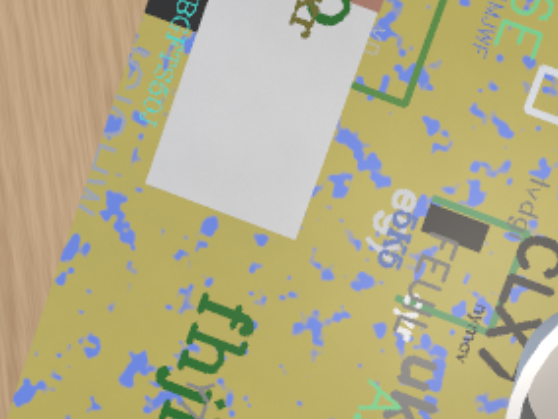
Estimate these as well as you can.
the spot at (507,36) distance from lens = 0.266 meters
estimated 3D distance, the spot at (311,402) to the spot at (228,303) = 0.046 meters
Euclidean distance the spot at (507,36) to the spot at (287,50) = 0.076 meters
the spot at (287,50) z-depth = 0.283 meters
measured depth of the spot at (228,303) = 0.282 meters
